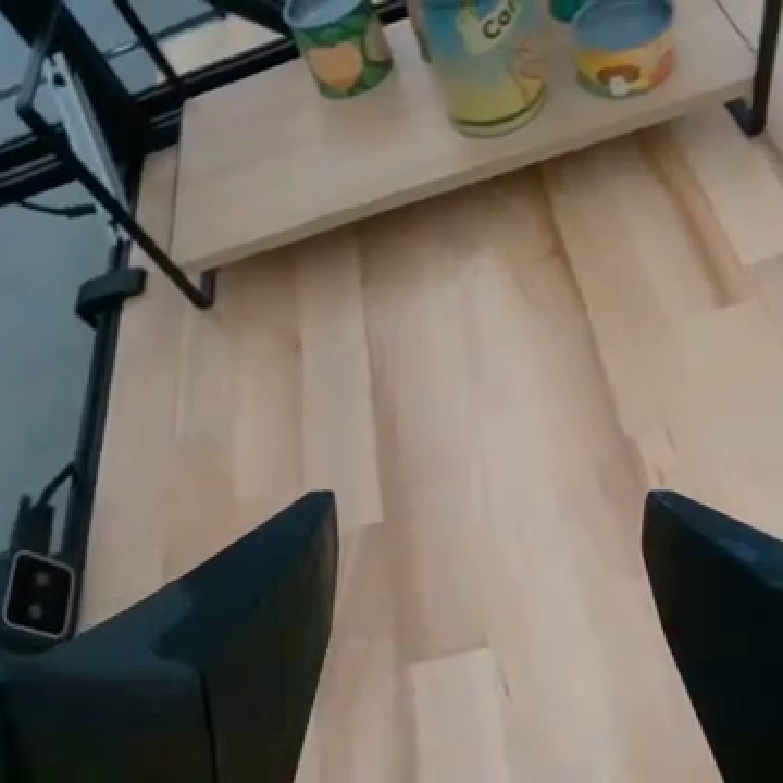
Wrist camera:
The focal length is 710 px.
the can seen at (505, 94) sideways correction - 1.4in to the right
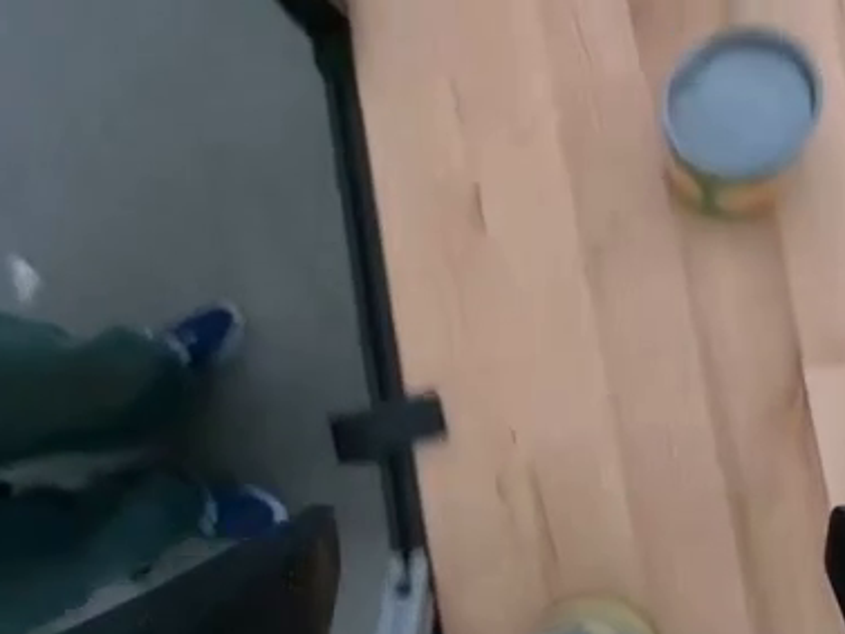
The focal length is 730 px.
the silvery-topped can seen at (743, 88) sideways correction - 3.1in to the right
